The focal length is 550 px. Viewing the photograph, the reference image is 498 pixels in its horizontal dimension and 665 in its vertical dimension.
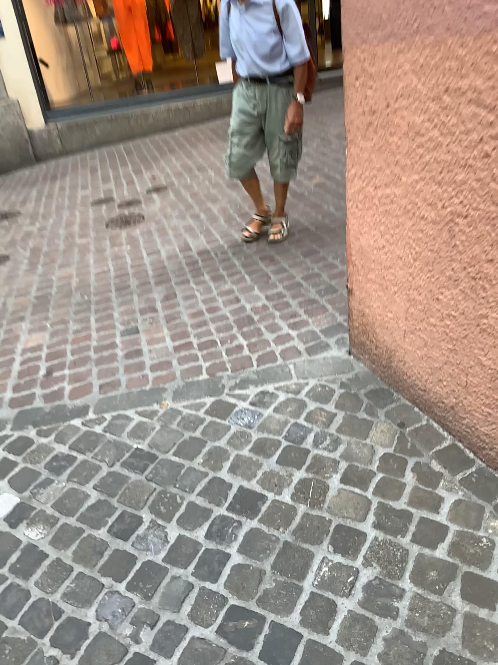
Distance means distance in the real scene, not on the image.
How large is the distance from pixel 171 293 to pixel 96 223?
75.5 inches

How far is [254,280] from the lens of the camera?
9.80 ft

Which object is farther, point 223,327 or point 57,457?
point 223,327

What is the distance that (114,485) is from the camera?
1808 mm

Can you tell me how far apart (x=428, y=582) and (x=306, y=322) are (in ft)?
4.27

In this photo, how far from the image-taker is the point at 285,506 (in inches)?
64.4

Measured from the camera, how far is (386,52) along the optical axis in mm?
1486

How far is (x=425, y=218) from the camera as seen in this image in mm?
1544

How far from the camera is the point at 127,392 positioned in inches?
88.7

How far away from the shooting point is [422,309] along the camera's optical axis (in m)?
1.68

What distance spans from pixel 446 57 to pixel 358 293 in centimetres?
85

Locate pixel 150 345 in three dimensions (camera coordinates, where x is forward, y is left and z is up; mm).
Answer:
(2555, 450, -93)

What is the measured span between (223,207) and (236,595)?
3.28 meters

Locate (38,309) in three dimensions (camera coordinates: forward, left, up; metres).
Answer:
(3.18, 1.20, 0.09)

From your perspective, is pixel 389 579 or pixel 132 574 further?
pixel 132 574

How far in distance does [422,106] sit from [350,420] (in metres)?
1.01

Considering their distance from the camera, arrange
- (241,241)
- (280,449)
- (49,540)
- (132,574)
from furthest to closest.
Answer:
(241,241), (280,449), (49,540), (132,574)

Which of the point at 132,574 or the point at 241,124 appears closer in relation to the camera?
the point at 132,574

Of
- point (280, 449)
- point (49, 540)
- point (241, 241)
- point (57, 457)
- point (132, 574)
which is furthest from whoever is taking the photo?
point (241, 241)

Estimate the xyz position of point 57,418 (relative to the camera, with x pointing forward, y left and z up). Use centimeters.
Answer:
(218, 75, -37)

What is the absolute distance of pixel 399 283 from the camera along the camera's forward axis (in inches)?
69.0

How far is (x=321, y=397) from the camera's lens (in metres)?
2.02

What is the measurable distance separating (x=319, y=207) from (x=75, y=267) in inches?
66.9
